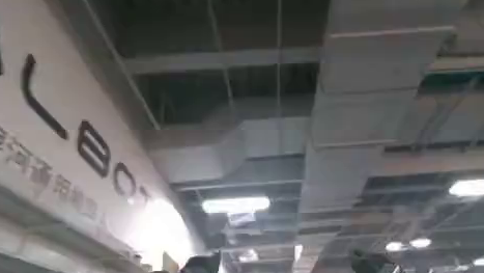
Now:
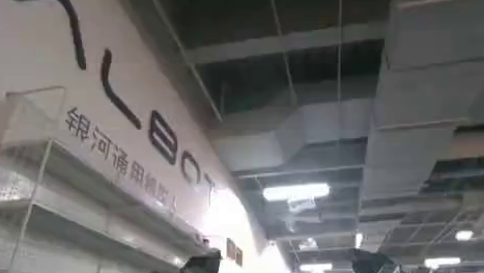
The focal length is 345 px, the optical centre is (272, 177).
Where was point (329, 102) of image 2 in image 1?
[268, 118]
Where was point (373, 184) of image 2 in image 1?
[311, 198]
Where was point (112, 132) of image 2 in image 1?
[33, 143]
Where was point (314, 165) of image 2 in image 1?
[254, 179]
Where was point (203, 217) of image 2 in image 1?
[136, 231]
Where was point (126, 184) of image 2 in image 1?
[48, 199]
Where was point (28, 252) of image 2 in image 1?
out of view
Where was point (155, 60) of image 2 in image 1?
[88, 68]
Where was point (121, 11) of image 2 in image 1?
[49, 16]
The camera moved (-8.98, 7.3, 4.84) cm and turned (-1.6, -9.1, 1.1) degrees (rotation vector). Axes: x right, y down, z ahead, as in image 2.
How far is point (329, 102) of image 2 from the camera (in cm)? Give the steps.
Same point in image 1: (268, 118)
Lens distortion: small
With the camera's turn undone = (268, 118) rotated by (1.6, 9.1, -1.1) degrees = (322, 107)
Disparity in x = 322 - 329 = -7 px, too small to triangulate
Depth ~ 511.3 cm
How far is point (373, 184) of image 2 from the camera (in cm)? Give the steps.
Same point in image 1: (311, 198)
Lens distortion: small
With the camera's turn undone = (311, 198) rotated by (1.6, 9.1, -1.1) degrees = (368, 188)
Disparity in x = 368 - 373 = -5 px, too small to triangulate
Depth ~ 644.9 cm
